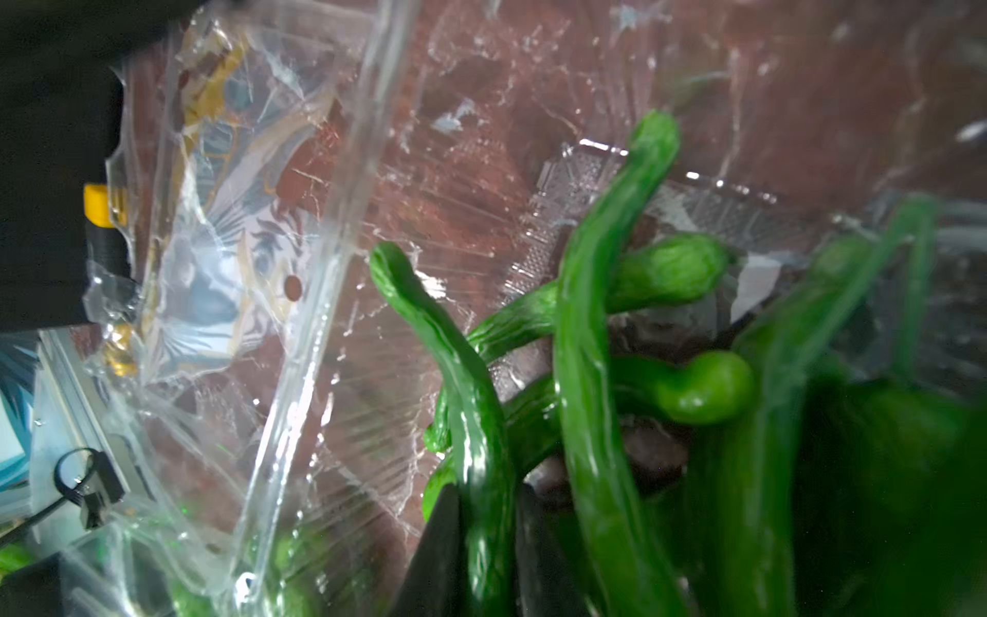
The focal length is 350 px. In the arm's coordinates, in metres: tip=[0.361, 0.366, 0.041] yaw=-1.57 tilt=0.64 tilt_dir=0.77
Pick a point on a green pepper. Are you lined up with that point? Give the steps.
Green pepper: pixel (485, 466)
Going straight down, the gripper lands at: (523, 459)
Error right in the picture: about 0.009 m (measured parallel to the ground, though from here the point appears left of the landing spot)
Error up in the picture: about 0.019 m (measured parallel to the ground, though from here the point appears below the landing spot)
Picture right, in the arm's axes = (cos(yaw), sin(yaw)) = (cos(-1.57), sin(-1.57)) = (0.001, -1.000)
Picture up, in the arm's axes = (-sin(yaw), cos(yaw)) = (1.000, 0.001)
Move = error right * picture right + error up * picture up = 0.009 * (0.001, -1.000) + 0.019 * (1.000, 0.001) = (0.019, -0.009) m
New position = tip + move = (0.361, 0.366) + (0.019, -0.009) = (0.380, 0.357) m
Distance to move = sqrt(0.019^2 + (-0.009)^2) = 0.021 m
Lined up (within 0.02 m)? 0.021 >= 0.02, so no
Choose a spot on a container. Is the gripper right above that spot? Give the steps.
Container: pixel (827, 101)
Going straight down, the gripper lands at: (523, 459)
Error right in the picture: about 0.075 m
Error up in the picture: about 0.094 m
Picture right, in the arm's axes = (cos(yaw), sin(yaw)) = (cos(-1.57), sin(-1.57)) = (0.001, -1.000)
Picture up, in the arm's axes = (-sin(yaw), cos(yaw)) = (1.000, 0.001)
Move = error right * picture right + error up * picture up = 0.075 * (0.001, -1.000) + 0.094 * (1.000, 0.001) = (0.094, -0.075) m
New position = tip + move = (0.361, 0.366) + (0.094, -0.075) = (0.455, 0.291) m
Distance to move = sqrt(0.094^2 + (-0.075)^2) = 0.120 m
Lined up (within 0.02 m)? 0.120 >= 0.02, so no
